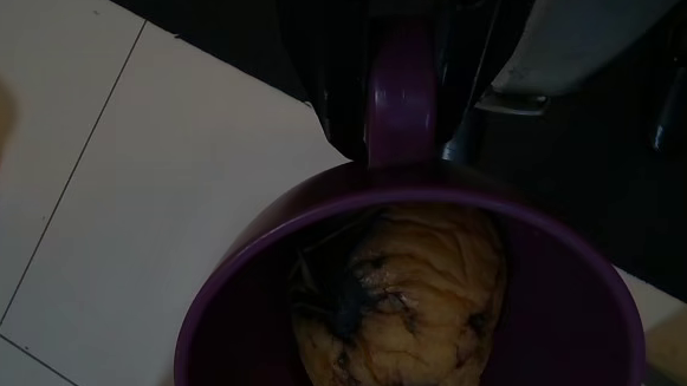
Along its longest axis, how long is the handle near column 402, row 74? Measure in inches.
I'd say 1.0 in.
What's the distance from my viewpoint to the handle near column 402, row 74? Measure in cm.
That's 7.6 cm.
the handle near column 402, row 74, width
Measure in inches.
That'd be about 0.4 in.
